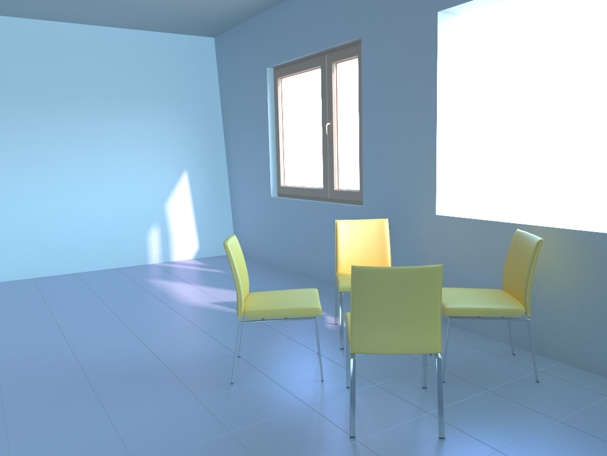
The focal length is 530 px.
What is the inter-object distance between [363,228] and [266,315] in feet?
3.56

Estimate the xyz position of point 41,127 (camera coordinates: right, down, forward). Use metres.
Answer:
(-2.56, -0.97, 5.13)

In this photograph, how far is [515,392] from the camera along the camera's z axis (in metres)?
2.45

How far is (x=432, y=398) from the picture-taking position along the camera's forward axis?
2409mm

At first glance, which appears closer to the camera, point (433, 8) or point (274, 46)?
point (433, 8)

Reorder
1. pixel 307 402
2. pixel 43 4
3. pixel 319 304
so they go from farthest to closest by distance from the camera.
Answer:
1. pixel 43 4
2. pixel 319 304
3. pixel 307 402

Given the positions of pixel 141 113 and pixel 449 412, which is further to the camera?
pixel 141 113

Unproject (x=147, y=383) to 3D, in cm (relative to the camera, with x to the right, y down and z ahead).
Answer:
(-79, 78, 266)

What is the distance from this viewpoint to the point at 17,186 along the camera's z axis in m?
5.00

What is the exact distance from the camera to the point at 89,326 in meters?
3.59

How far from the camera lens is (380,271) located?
1.97m

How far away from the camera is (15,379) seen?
274 cm

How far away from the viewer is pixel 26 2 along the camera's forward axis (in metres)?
4.59

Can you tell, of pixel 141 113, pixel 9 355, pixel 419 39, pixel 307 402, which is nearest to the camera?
pixel 307 402

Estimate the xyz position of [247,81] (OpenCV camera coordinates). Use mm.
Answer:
(-586, -1530, 5503)

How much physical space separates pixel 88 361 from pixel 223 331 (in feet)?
2.76

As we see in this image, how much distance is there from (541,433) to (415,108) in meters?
2.15

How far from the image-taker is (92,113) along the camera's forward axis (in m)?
5.38

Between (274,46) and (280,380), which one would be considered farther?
(274,46)

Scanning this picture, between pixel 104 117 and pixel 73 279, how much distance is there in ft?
5.52

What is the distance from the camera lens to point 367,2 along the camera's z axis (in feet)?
12.5

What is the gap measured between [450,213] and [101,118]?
3763 mm

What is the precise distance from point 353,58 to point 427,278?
2647mm
